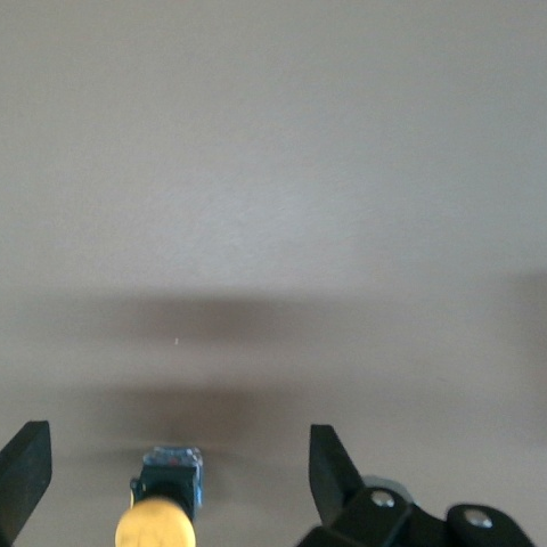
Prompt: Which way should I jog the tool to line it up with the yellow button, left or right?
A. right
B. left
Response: B

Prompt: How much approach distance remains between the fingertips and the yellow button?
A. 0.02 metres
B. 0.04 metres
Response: B

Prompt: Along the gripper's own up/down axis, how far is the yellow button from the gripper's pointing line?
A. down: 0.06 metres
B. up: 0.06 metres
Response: A

